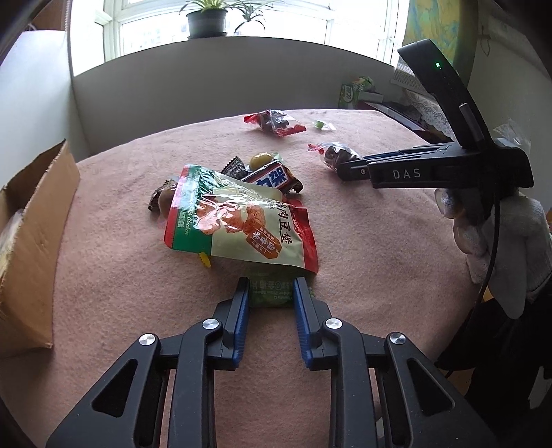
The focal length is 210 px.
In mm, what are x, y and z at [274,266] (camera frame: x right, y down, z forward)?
(1, 23, 127)

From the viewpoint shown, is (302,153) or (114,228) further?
(302,153)

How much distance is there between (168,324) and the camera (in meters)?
0.10

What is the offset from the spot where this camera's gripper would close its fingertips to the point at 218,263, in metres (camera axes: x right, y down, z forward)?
(-0.036, -0.012, 0.007)

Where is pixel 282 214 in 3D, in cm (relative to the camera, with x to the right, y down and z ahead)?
(0.6, -0.9, 13.4)

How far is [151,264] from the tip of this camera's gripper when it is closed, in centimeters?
8.5

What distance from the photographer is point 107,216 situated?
16.1 cm

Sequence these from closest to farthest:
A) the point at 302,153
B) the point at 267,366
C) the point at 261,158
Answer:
the point at 267,366 < the point at 261,158 < the point at 302,153

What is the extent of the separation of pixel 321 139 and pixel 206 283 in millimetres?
259

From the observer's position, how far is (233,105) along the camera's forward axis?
0.71 m

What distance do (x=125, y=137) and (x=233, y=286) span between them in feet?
2.56

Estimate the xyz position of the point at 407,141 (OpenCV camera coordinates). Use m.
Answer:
(0.273, -0.175, 0.337)

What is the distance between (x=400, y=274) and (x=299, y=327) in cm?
9.7

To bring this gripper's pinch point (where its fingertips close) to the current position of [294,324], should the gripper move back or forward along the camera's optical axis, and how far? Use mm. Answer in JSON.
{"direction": "back", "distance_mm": 18}

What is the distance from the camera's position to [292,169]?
0.732ft

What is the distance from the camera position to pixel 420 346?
98mm

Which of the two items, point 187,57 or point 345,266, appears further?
point 187,57

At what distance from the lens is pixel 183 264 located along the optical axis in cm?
13.4

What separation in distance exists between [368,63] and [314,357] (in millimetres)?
1215

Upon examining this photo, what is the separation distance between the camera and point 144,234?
5.91 inches

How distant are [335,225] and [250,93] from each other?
0.76 metres

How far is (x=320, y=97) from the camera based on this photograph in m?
0.83

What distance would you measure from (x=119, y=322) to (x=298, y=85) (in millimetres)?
950

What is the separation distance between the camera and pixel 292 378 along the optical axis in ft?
0.30

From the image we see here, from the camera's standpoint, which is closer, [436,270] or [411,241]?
[436,270]

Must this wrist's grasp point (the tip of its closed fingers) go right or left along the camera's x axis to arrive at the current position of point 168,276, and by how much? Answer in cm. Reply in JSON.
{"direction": "left", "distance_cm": 6.9}

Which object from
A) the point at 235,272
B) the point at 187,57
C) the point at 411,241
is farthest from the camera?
the point at 187,57
